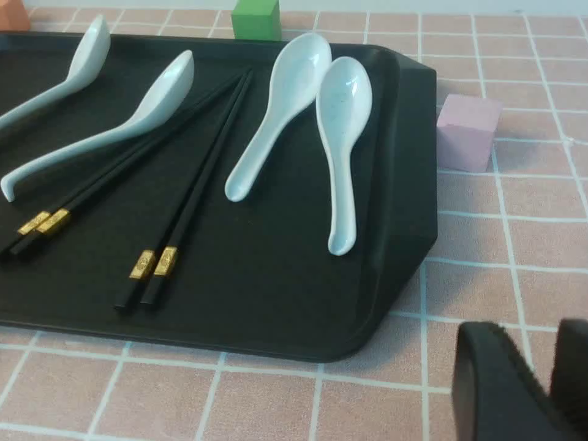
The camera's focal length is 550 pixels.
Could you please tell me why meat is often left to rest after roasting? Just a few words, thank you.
To help it keep its juices
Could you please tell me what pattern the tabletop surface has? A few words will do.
A grid of pale lines
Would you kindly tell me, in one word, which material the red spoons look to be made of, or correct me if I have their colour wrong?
White
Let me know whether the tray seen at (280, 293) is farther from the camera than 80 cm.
No.
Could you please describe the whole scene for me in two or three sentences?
A black tray holding white spoons and black chopsticks with gold-coloured bands rests on a pinkish-tan surface marked with pale lines. A few coloured blocks sit around the tray, including a green one and a pink one. Dark gripper fingers are visible at the lower right.
